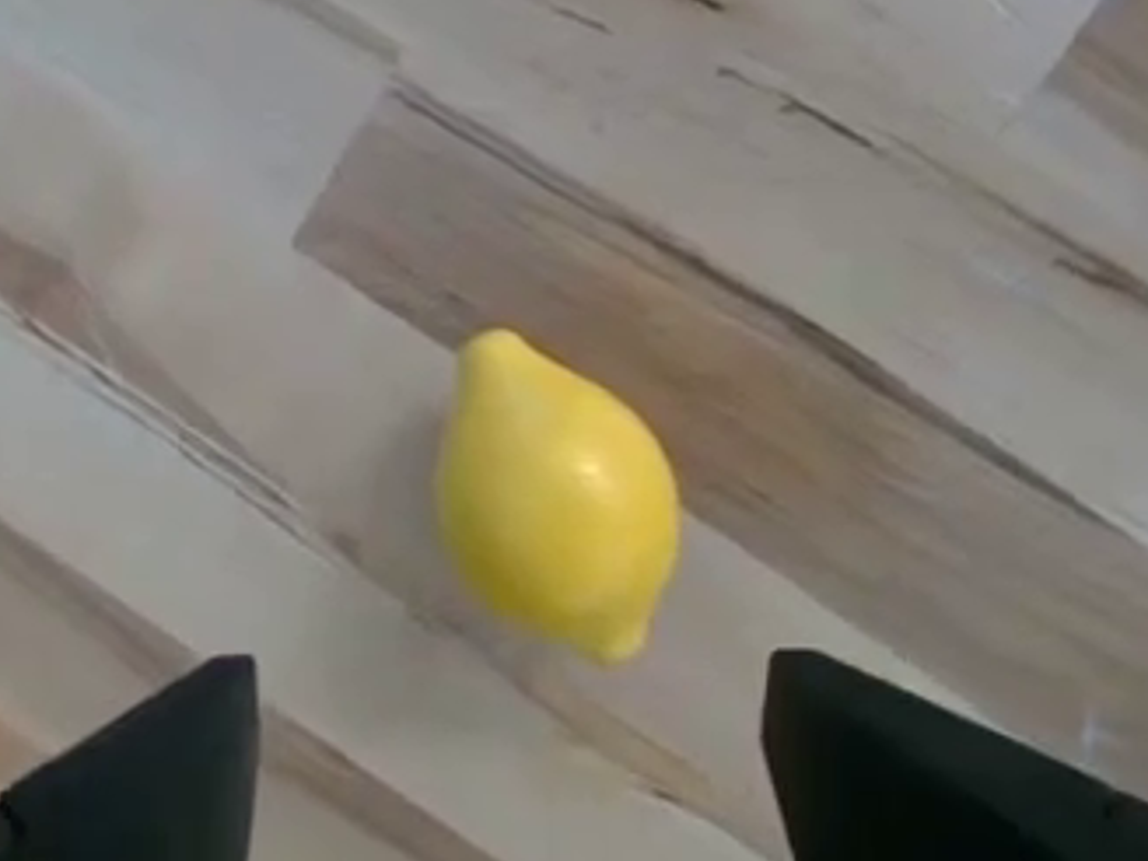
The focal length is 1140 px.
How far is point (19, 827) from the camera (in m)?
0.069
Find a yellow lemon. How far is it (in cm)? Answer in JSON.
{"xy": [561, 498], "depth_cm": 20.0}
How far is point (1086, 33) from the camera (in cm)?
20.1
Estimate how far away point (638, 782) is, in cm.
24.7
